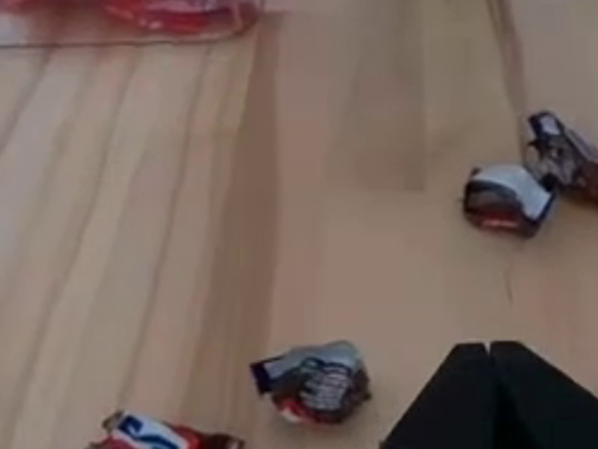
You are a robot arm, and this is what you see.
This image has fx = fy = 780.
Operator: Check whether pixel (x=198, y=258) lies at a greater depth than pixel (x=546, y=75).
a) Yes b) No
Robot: b
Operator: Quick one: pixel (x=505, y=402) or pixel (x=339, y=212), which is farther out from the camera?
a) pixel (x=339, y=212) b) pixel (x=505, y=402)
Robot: a
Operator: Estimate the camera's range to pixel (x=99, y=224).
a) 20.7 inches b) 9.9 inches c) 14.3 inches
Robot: c
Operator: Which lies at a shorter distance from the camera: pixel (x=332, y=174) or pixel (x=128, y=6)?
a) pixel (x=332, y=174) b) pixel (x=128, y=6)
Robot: a
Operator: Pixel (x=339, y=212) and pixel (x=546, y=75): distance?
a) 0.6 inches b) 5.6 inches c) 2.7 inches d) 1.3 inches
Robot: b
